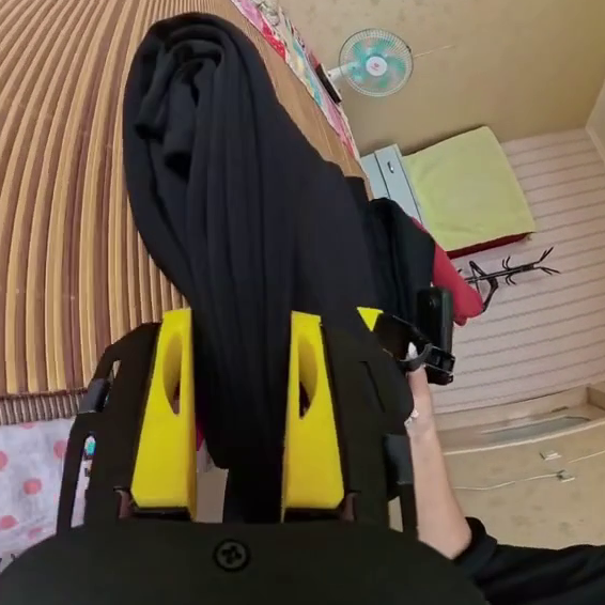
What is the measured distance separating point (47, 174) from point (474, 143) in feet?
8.587

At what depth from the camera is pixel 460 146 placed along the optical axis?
78.68 inches

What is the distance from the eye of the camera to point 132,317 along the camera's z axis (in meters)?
0.128

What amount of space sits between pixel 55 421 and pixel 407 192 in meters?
2.346

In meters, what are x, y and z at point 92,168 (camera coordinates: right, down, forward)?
(-0.106, -0.073, 0.123)

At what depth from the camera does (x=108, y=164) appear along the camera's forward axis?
0.134 metres

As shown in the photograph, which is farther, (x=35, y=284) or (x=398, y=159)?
(x=398, y=159)

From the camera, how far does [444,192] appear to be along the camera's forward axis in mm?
2065

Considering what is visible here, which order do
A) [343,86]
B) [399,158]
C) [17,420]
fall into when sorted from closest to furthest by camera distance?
1. [17,420]
2. [343,86]
3. [399,158]

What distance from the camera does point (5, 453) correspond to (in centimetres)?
6.2

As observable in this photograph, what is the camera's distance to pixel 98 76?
0.133 meters

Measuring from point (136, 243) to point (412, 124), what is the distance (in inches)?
91.32

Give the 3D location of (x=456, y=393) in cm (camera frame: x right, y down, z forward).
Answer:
(129.8, 71.9, 226.9)

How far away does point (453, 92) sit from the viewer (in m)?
1.600

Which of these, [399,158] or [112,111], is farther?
[399,158]

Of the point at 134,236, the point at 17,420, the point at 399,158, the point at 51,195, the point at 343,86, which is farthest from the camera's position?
the point at 399,158

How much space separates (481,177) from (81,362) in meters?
2.521

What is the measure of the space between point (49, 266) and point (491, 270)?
2.562 meters

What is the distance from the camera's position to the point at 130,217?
0.465 ft

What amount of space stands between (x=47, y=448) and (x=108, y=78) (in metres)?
0.220

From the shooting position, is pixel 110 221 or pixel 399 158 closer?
pixel 110 221

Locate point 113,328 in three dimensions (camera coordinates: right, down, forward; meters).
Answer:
(-0.085, 0.011, 0.117)

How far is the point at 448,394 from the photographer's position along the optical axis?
90.72 inches
